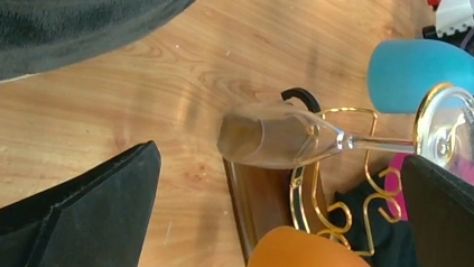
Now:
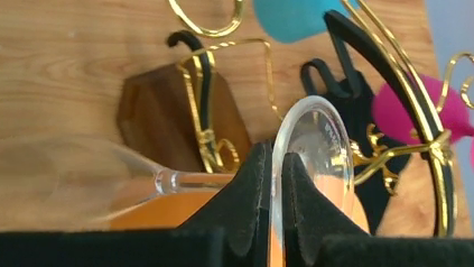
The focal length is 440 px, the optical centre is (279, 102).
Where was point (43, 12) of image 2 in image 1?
[214, 29]
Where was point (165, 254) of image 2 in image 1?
on the gripper
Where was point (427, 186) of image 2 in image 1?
out of view
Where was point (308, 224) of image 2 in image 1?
on the gripper
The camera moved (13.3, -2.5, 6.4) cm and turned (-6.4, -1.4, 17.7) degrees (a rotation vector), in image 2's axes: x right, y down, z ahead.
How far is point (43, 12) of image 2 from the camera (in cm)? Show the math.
Same point in image 1: (214, 29)
Lens distortion: small
Corrected for the turn = (214, 29) rotated by (6.4, 1.4, -17.7) degrees = (196, 1)
Disparity in x = 196 - 43 = 153 px
Pixels from centre = 196 - 279 = -83 px
Depth = (focal length · move right - pixels from centre · move ahead) / disparity = (440 · 13.3 - (-83) · 6.4) / 153 = (5852 - (-531.2)) / 153 = 6383.2 / 153 = 41.7 cm
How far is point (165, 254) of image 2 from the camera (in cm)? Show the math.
Same point in image 1: it moves with the camera, so can't triangulate
Depth ≈ 3.3 cm
